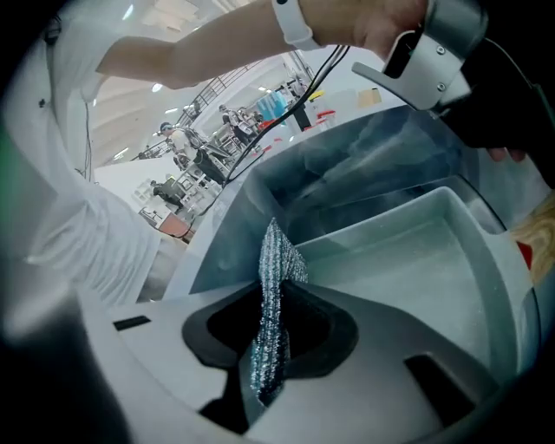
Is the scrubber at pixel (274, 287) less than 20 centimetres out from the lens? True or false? true
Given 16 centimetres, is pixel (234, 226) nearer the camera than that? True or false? true
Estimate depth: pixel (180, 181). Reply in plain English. 240.2 centimetres, roughly.
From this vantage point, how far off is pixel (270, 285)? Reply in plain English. Approximately 9.4 centimetres.
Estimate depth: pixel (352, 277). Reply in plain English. It's 12.1 centimetres away.
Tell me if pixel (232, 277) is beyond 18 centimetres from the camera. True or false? false
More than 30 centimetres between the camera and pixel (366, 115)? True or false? false
